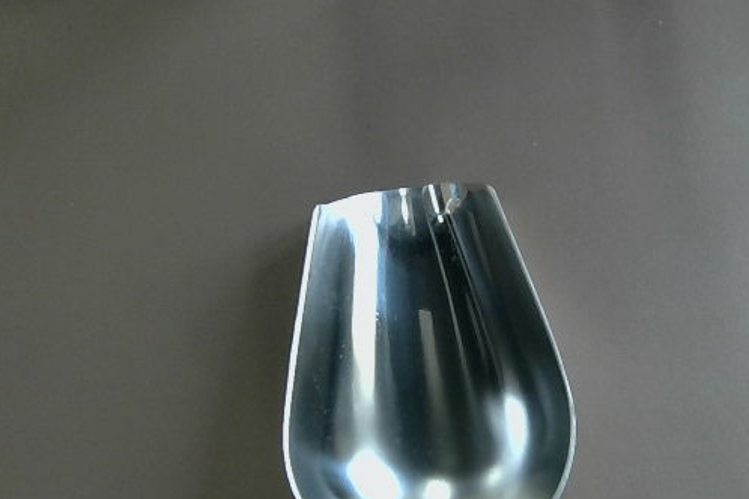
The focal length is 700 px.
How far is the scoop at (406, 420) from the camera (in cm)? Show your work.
True size ≈ 9.9 cm
Edges: (285, 420), (573, 420)
Size in the image = 573 - 285 = 288 px
Distance = focal length · true size / size in the image = 700 · 9.9 / 288 = 24.1 cm
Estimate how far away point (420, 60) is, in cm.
29.4
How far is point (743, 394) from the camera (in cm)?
27.0
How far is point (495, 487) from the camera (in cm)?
24.2
